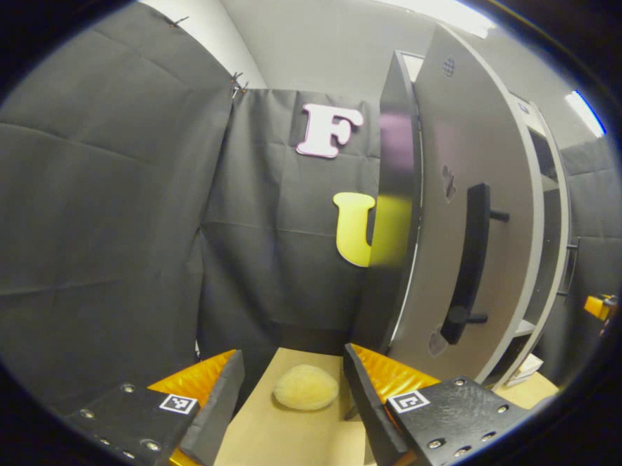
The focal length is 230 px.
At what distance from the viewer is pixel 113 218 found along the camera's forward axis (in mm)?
433

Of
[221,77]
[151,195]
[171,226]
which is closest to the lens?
[151,195]

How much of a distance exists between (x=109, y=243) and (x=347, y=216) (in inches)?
31.40

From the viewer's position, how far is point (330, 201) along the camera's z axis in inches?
34.12

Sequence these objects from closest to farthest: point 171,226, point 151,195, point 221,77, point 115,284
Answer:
point 115,284
point 151,195
point 171,226
point 221,77

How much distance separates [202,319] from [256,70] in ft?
9.534

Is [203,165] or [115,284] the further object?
[203,165]

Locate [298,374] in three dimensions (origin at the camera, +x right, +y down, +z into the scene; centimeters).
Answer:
(-2.5, 43.6, 49.7)

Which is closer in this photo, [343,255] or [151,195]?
[151,195]

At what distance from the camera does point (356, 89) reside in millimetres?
2239

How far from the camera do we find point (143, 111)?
1.481ft

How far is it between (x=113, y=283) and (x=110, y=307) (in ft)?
0.281

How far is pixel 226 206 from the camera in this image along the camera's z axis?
82.3 centimetres

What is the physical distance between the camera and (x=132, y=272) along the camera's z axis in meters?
0.494

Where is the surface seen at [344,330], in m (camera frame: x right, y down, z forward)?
(0.144, 0.446, 0.828)

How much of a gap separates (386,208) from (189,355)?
3.041 ft

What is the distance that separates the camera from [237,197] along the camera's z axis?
0.835m

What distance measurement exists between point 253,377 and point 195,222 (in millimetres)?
841

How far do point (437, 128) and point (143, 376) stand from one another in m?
1.102

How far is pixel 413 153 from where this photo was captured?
14.15 inches

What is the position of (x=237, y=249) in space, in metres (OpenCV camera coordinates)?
(-0.274, 0.070, 0.810)

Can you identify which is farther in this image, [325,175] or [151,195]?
[325,175]

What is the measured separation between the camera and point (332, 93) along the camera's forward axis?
999 mm
